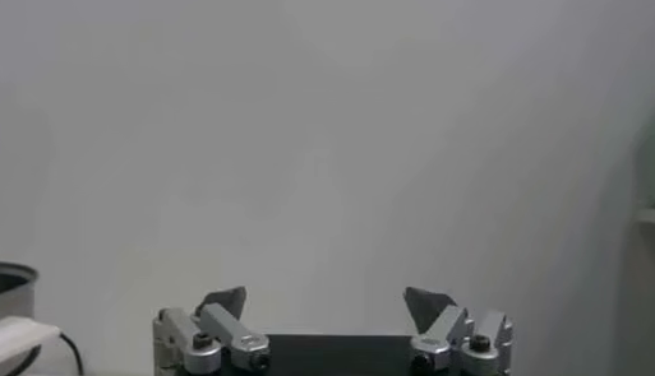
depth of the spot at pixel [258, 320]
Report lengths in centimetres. 64.2 cm.
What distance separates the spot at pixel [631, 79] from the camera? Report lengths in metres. 0.623 m.
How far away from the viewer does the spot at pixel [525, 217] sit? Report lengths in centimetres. 62.9 cm.
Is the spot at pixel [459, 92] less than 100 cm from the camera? Yes.
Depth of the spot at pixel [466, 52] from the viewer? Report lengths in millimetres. 630 mm.
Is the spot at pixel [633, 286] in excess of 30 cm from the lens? Yes.
